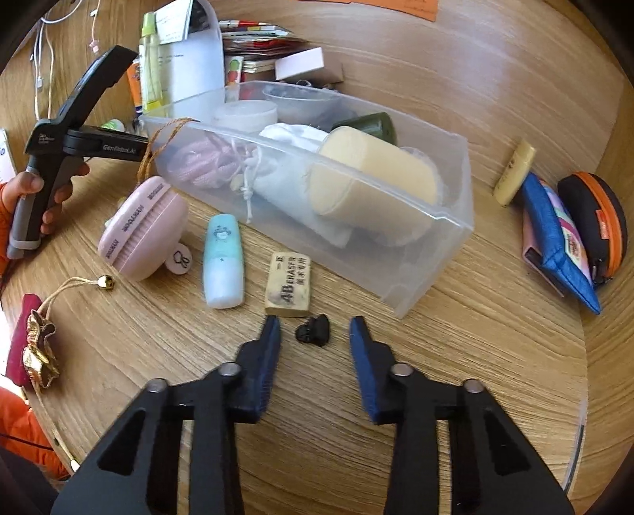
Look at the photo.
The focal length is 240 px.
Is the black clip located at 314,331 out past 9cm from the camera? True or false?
true
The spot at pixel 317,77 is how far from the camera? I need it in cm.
25.8cm
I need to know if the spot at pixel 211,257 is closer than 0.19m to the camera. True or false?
true
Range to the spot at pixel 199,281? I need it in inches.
5.6in
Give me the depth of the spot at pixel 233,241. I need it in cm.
14.9cm
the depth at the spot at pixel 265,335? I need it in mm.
99mm
